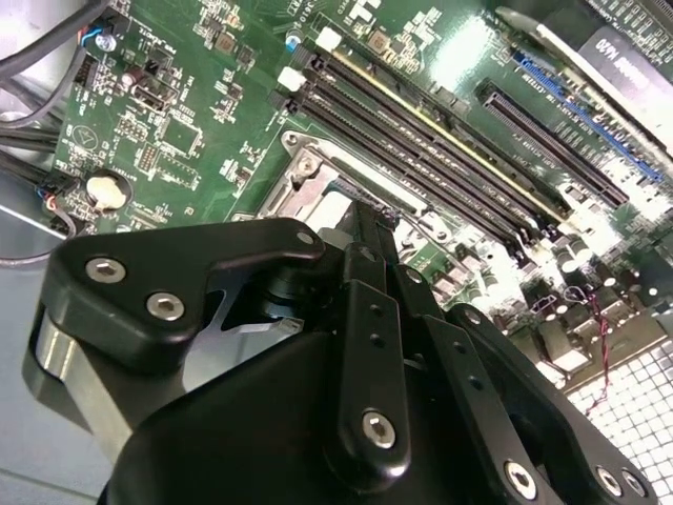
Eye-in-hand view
Question: what depth is point (47, 210) at
Answer: about 0.228 m

Question: Depth reading at point (36, 18)?
Answer: about 0.185 m

Question: Find the distance between point (634, 208) and the camera.
Answer: about 0.209 m

Question: At what distance from the camera does point (621, 301) appear?
Answer: about 0.227 m

Question: What depth would a depth sensor at the camera report for point (97, 188)?
Answer: about 0.214 m

Question: Compute the depth of point (429, 41) in camera coordinates.
Answer: about 0.169 m

Question: In this photo, does point (423, 130) lie less than 0.4 m from the point the shot was taken from? Yes or no?
Answer: yes

Question: How far does point (621, 301) sit from point (36, 18)?
Answer: about 0.323 m

